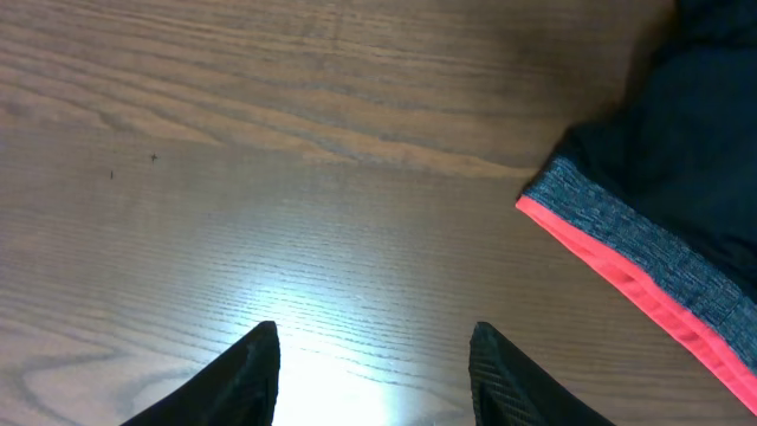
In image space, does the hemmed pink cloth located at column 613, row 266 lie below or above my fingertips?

above

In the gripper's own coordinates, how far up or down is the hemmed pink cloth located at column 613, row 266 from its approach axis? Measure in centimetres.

down by 8.1

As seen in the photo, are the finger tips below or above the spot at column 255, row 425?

above

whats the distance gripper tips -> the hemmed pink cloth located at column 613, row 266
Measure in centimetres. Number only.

25.1

